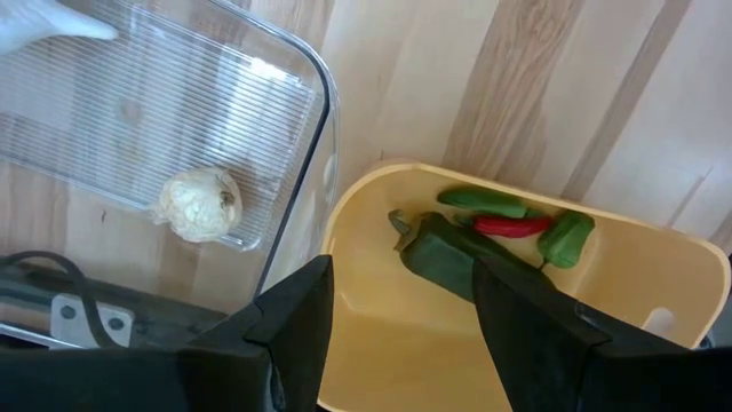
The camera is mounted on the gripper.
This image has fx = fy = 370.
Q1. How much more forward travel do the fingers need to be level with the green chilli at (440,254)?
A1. 10.3 cm

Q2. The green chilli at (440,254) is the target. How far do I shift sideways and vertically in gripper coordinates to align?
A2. 3.2 cm right, 4.5 cm down

